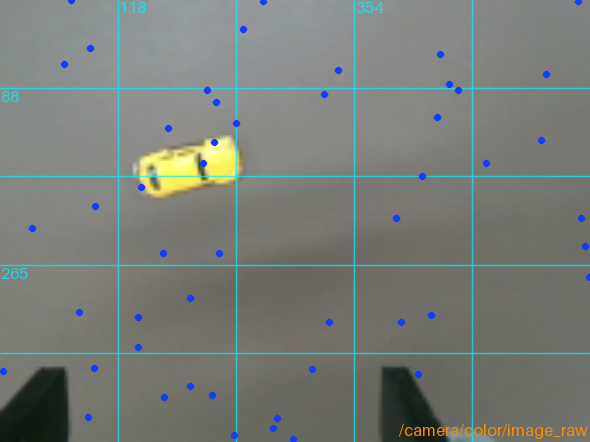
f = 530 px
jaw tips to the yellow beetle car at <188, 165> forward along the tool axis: 38 cm
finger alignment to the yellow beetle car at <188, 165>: left: 6 cm / up: 4 cm
